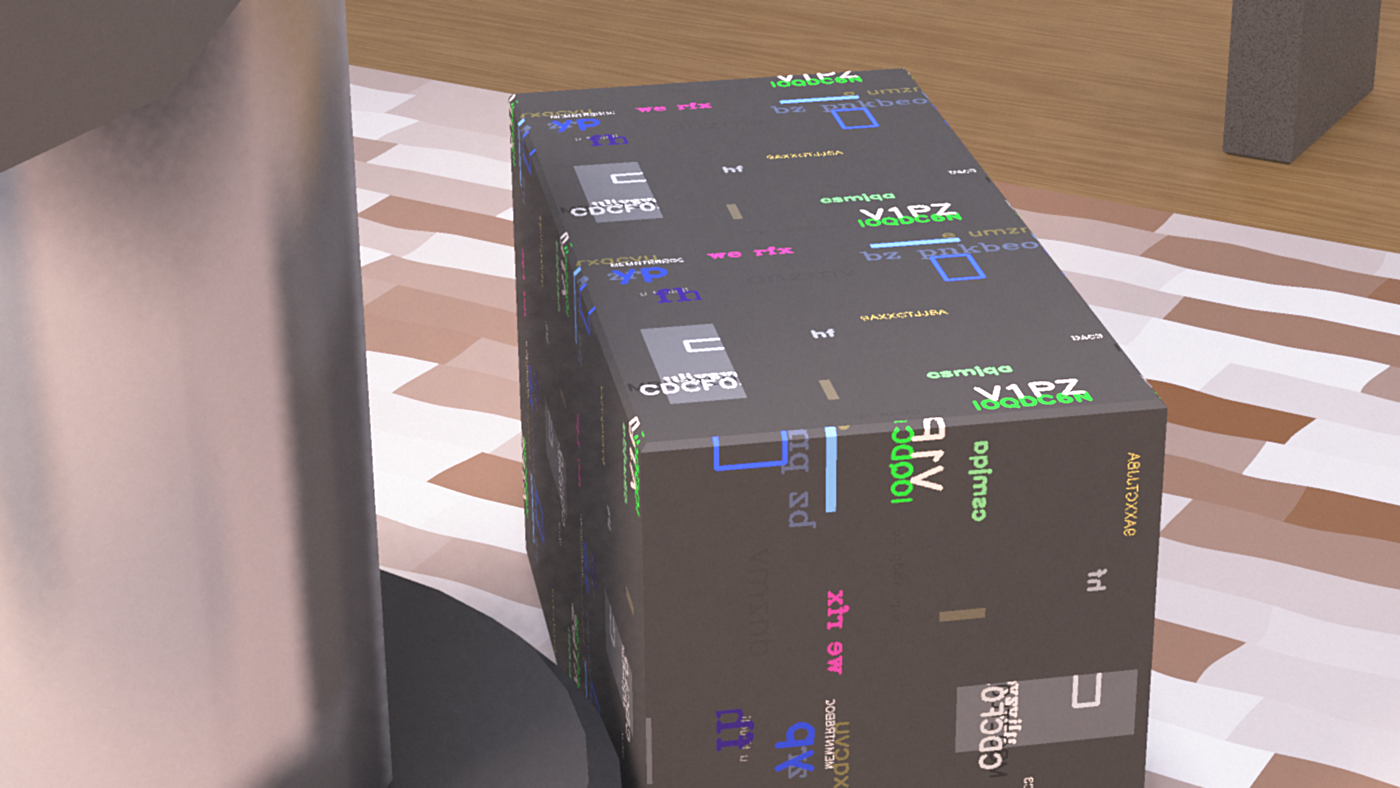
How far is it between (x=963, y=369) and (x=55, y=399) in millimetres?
112

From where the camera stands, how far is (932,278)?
37.5 cm

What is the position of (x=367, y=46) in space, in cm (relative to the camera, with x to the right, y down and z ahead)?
(-32.2, -33.6, 286.7)

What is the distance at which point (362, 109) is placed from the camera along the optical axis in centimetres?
67.5

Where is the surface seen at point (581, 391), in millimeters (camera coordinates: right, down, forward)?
(-15, 0, 382)

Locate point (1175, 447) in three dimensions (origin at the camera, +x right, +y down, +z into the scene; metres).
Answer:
(0.082, 0.009, 0.509)

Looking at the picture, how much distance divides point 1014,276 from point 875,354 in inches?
1.21

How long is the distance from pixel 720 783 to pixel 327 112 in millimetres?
96

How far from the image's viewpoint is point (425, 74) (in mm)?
2787

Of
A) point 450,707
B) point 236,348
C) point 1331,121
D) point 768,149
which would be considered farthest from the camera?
point 1331,121

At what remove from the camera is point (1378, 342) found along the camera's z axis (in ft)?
1.800

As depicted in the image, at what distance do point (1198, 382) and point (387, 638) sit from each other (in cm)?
20.5

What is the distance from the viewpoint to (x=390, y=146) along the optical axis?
0.652m

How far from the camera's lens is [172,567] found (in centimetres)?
30.1

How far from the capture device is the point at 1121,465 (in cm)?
34.2

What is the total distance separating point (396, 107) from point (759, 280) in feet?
1.034

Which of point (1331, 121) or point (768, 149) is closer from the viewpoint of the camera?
point (768, 149)

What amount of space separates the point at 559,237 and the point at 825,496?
7.2cm

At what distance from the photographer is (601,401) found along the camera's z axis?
0.362 m

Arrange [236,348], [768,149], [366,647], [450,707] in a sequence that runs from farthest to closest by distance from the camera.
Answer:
[768,149], [450,707], [366,647], [236,348]

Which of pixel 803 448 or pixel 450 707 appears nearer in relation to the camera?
pixel 803 448

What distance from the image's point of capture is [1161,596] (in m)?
0.460

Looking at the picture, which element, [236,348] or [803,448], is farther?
[803,448]
